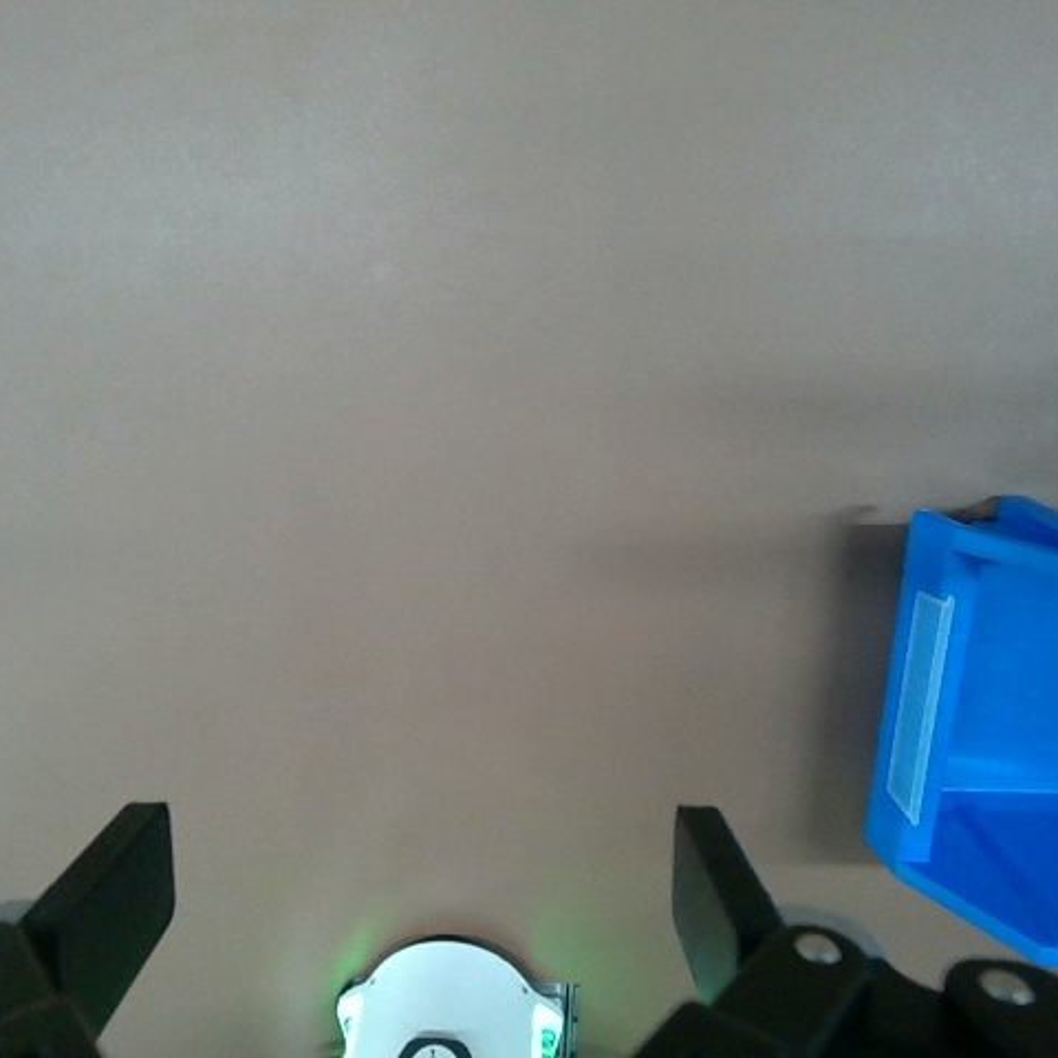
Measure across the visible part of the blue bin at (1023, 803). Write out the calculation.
Physical size ≈ 27.4 cm
Edge pixels: (1021, 499), (1021, 951)
Apparent size = 951 - 499 = 452 px
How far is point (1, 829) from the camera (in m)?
0.702
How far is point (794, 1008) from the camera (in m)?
0.093
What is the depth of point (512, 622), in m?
0.609
